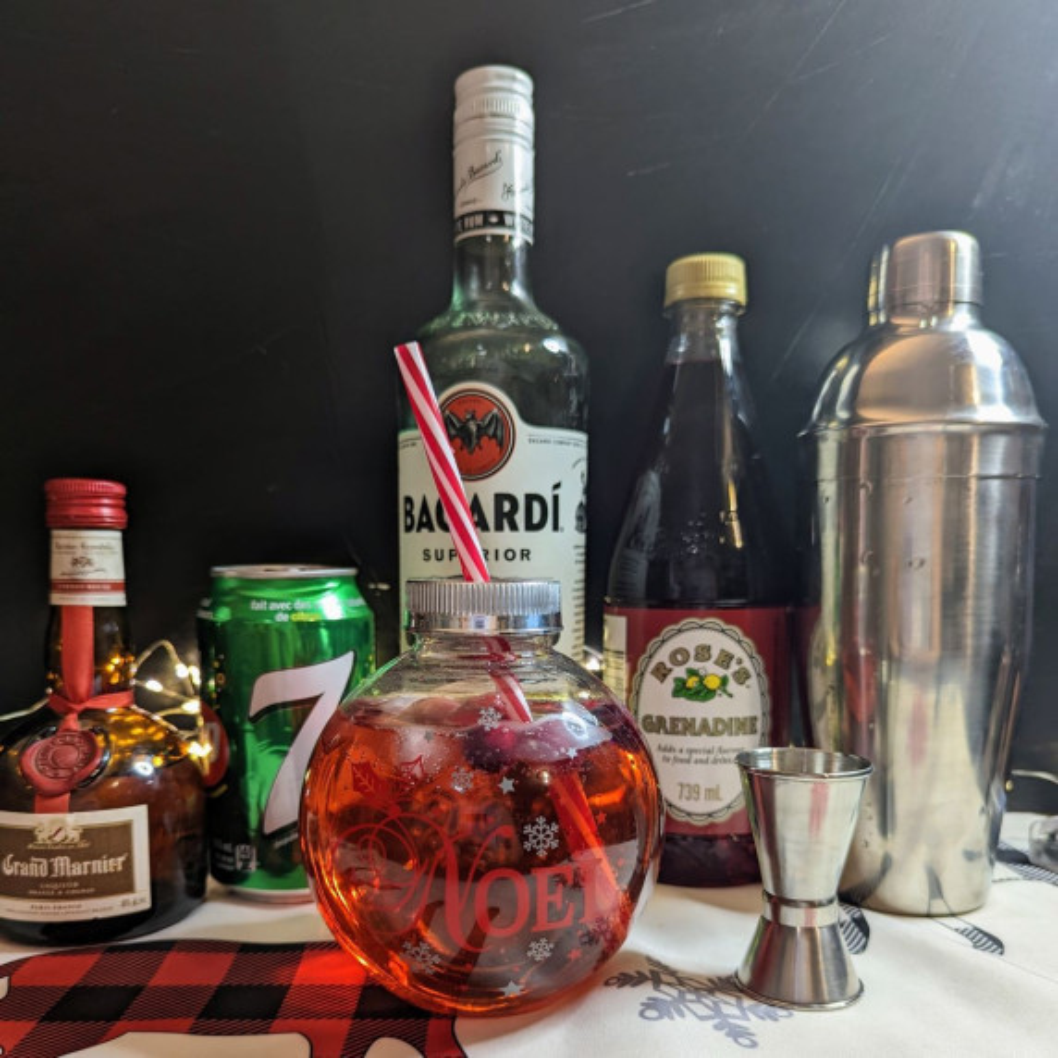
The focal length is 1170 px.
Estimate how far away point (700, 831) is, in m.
0.444
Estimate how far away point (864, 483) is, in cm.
42.1
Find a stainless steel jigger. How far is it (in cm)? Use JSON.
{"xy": [801, 873], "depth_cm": 35.9}
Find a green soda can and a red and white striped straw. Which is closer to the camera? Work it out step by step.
Green soda can: at (272, 707), depth ≈ 42.6 cm
Red and white striped straw: at (441, 461), depth ≈ 38.5 cm
Depths: 38.5 < 42.6
Answer: red and white striped straw
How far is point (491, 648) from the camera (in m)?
0.369
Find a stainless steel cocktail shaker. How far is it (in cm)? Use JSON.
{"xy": [923, 576], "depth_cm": 41.3}
